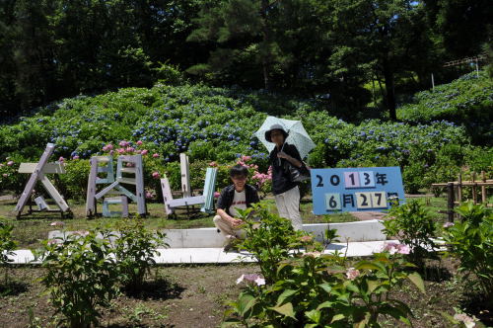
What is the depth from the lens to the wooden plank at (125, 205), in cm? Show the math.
Edges: (124, 195), (125, 217)
Physical size across the line of sight ≈ 38.3 cm
Size in pixels = √((125 - 124)² + (217 - 195)²) = 22 px
Focal length ≈ 410 px
Distance from the camera = focal length · physical size / size in pixels = 410 · 38.3 / 22 = 713.8 cm
